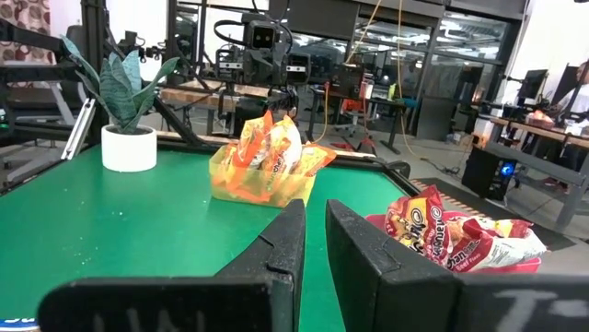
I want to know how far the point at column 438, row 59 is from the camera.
About 4.12 m.
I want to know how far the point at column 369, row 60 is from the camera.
About 3.88 m.
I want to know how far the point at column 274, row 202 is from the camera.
About 0.48 m.
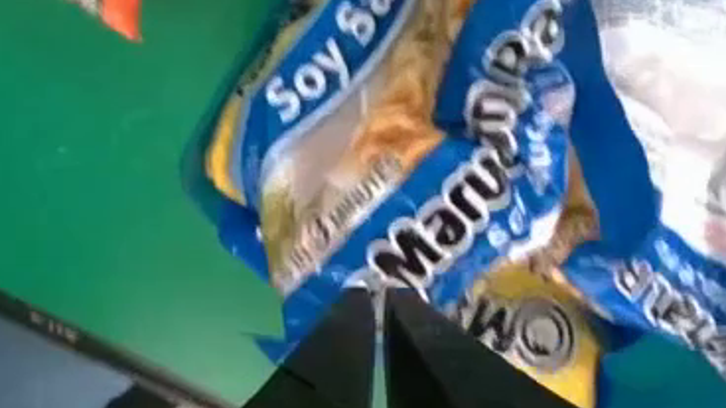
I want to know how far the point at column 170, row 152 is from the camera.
About 0.24 m.
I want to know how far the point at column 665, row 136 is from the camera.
About 0.14 m.
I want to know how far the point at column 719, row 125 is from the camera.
About 0.14 m.
